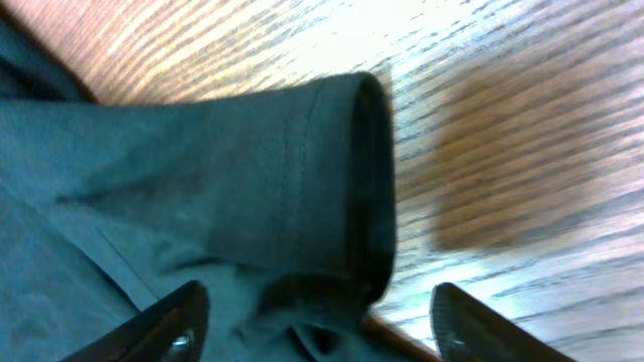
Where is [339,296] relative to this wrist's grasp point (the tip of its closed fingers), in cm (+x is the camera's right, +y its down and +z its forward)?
(0.8, 0.8, 2.6)

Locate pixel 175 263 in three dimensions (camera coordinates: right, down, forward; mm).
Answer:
(-66, 39, 149)

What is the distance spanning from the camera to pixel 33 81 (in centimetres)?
15.4

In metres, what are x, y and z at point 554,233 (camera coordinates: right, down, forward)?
(0.070, 0.016, 0.096)

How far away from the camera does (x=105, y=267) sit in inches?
6.71

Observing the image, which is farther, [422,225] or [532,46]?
[422,225]

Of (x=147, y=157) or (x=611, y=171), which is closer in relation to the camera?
(x=611, y=171)

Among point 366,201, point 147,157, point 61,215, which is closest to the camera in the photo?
point 366,201

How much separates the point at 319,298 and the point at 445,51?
0.094 meters

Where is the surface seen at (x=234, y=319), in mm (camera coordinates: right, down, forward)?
(-38, 63, 147)

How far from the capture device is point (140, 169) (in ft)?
0.457

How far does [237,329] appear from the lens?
0.148m

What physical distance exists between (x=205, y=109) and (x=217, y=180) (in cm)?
2.8

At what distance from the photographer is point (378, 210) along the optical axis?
0.361 feet

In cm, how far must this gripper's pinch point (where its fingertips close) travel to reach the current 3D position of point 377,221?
3.3

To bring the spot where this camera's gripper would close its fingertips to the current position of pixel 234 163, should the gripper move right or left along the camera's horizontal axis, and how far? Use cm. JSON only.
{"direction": "left", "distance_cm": 3.0}

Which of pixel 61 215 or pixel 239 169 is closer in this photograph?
pixel 239 169

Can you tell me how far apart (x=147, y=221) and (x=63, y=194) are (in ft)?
0.184

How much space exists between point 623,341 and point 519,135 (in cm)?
6.9

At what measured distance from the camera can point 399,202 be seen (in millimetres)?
110

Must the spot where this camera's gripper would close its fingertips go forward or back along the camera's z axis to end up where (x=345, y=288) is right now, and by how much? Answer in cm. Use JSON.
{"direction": "forward", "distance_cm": 2.5}

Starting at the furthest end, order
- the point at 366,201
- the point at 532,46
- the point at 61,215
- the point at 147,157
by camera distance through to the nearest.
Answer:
the point at 61,215
the point at 147,157
the point at 366,201
the point at 532,46

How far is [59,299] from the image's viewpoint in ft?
0.666

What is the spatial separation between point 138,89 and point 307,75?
3.14 inches

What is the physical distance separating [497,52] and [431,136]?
0.094 ft

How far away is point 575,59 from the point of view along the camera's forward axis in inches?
3.29

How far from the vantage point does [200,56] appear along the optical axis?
12.5 centimetres
